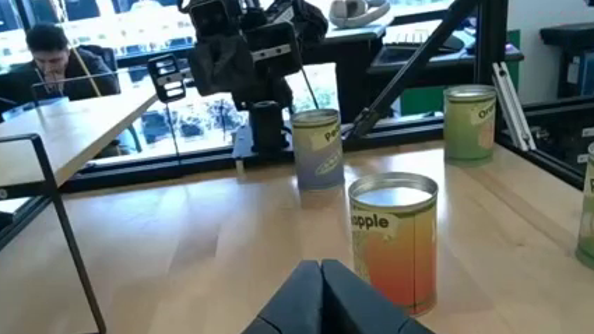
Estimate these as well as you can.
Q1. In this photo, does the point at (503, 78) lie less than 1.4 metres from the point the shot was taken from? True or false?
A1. True

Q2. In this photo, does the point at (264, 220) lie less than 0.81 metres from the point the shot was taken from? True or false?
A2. True

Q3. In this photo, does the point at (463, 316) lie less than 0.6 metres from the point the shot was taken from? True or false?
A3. True

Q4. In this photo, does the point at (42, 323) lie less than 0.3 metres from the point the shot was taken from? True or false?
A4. False

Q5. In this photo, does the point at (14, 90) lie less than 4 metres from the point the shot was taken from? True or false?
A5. True

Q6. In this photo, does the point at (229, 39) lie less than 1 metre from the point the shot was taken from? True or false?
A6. True

